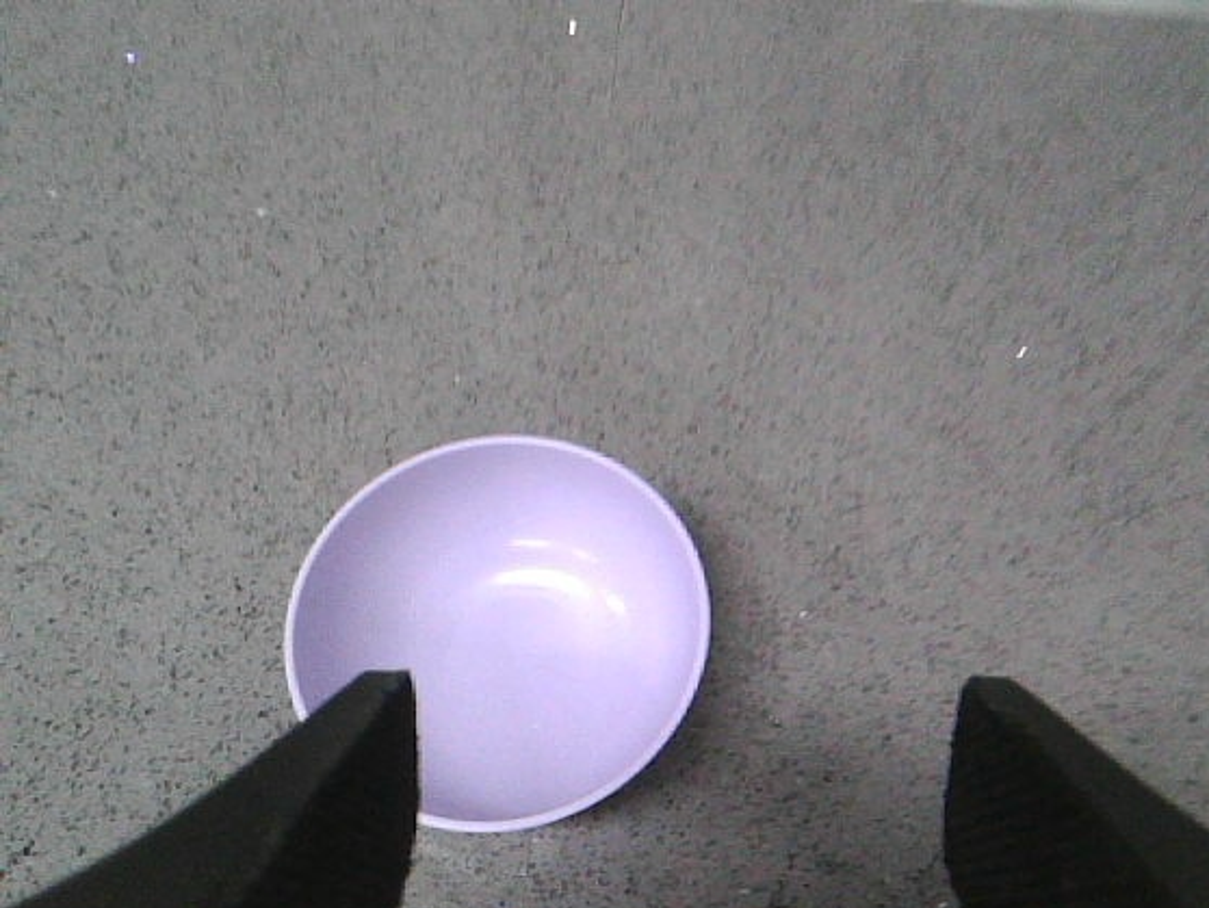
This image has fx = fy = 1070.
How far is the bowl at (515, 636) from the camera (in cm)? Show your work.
Actual size ≈ 13.5 cm
Endpoints: (353, 497), (654, 755)
Apparent size = √((654 − 353)² + (755 − 497)²) = 396 px
Depth = focal length × actual size / apparent size = 1070 × 13.5 / 396 = 36.5 cm
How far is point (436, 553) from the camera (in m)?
0.39
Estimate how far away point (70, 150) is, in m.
0.51
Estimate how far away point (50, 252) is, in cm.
47.8
